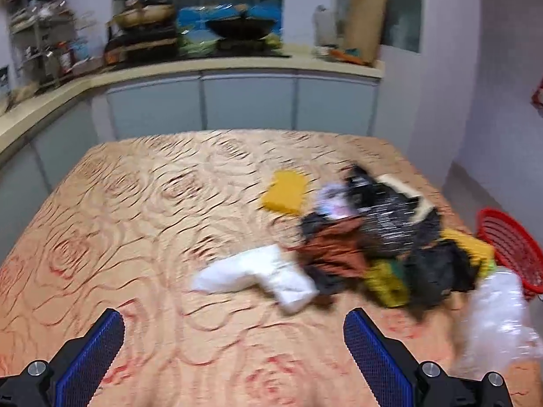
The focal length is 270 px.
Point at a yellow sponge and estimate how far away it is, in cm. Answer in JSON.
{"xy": [285, 193], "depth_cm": 32.6}
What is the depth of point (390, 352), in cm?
7.3
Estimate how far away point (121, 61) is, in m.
1.09
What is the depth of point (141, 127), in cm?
96.8
